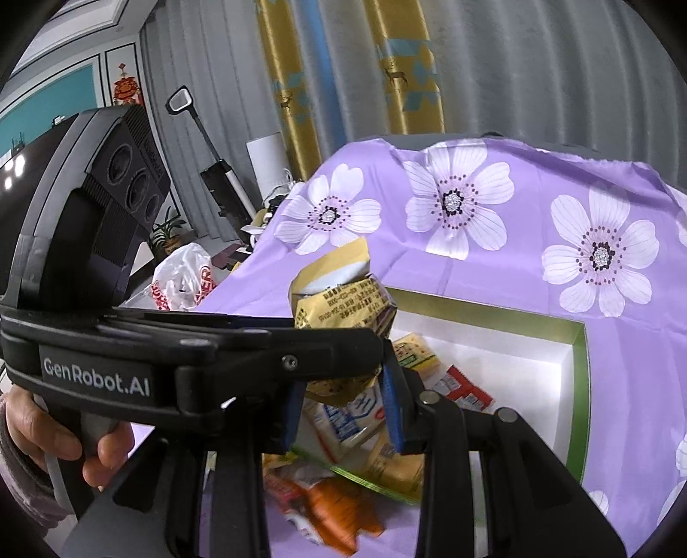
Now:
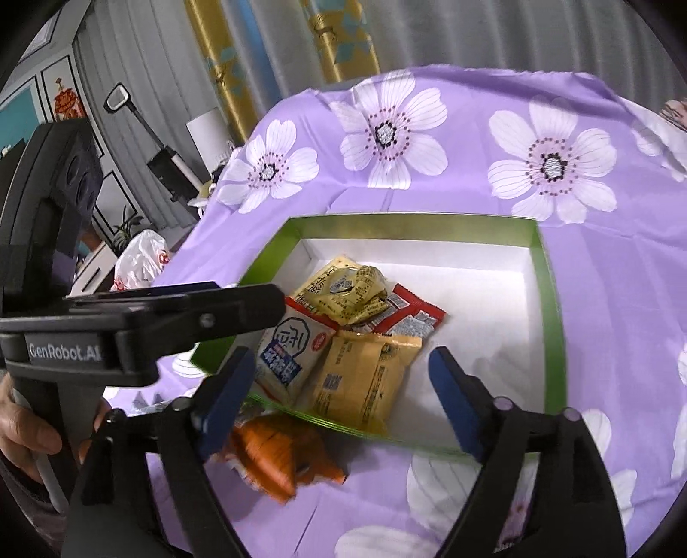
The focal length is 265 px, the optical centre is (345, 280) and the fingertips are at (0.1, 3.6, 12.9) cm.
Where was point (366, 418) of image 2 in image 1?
[415, 487]
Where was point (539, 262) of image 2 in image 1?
[579, 358]
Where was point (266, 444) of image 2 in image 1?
[333, 506]
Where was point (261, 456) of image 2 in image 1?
[328, 516]
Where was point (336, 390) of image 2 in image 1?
[391, 459]
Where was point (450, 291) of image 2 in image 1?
[498, 377]
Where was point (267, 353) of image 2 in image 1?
[330, 406]
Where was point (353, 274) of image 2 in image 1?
[417, 352]
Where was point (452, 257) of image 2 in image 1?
[503, 344]
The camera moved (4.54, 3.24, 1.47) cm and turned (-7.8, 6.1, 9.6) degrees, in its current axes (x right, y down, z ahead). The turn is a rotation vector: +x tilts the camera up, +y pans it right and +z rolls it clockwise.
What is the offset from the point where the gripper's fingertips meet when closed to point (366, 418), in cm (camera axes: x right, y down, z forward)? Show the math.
Match in image 1: (415, 487)
Lens distortion: too large to triangulate
Estimated depth: about 15.6 cm
Right of the camera: about 1.4 cm
Down from the camera: about 9.0 cm
From the fingertips = (right, down, depth) - fingertips = (1.4, 9.0, 15.6) - (0.1, 3.6, 12.9) = (1.3, 5.4, 2.7) cm
Between the fingers? no
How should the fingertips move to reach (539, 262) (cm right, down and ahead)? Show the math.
Match in image 1: (579, 358)
Lens distortion: too large to triangulate
Estimated depth: about 17.6 cm
Right of the camera: about 16.2 cm
Down from the camera: about -1.6 cm
From the fingertips = (right, down, depth) - fingertips = (16.2, -1.6, 17.6) - (0.1, 3.6, 12.9) = (16.1, -5.2, 4.7) cm
Between the fingers? no
